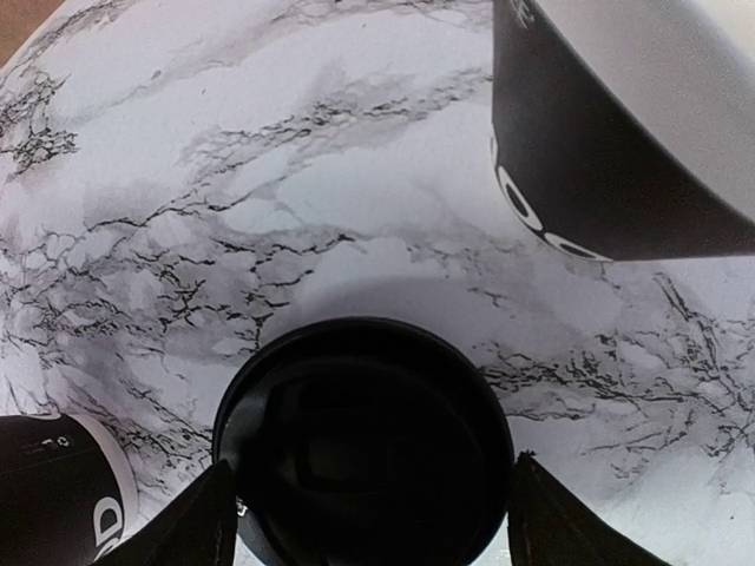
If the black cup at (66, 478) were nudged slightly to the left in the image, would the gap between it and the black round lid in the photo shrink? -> no
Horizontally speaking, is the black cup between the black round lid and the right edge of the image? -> no
